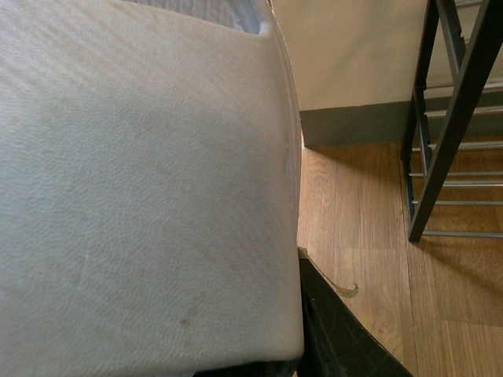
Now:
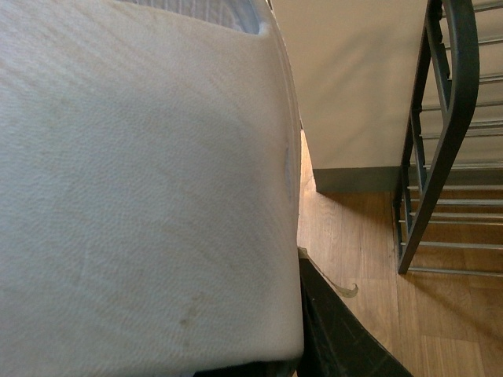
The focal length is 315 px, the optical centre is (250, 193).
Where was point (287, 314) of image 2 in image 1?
on the gripper
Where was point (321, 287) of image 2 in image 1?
on the gripper
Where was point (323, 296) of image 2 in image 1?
on the gripper
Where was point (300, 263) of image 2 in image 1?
on the gripper
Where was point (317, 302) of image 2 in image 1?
on the gripper
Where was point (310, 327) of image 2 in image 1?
on the gripper
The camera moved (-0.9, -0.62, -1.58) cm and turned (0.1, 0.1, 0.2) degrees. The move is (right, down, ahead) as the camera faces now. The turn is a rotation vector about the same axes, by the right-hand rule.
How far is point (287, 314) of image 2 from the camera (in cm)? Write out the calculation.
In image 1: it moves with the camera, so can't triangulate
Depth by eye ~ 6.9 cm
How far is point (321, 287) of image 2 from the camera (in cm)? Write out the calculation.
In image 1: it moves with the camera, so can't triangulate
Depth by eye ~ 7.5 cm
